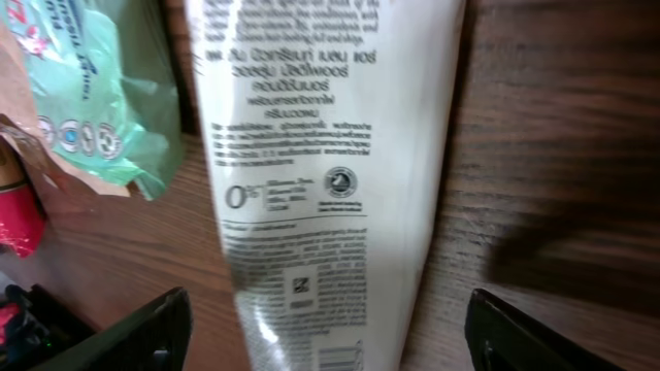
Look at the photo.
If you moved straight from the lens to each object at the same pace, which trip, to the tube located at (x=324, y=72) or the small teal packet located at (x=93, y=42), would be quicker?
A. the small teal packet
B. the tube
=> B.
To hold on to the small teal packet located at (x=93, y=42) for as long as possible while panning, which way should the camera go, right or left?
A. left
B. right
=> A.
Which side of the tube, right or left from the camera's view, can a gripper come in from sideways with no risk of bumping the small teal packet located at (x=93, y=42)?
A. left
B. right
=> B.
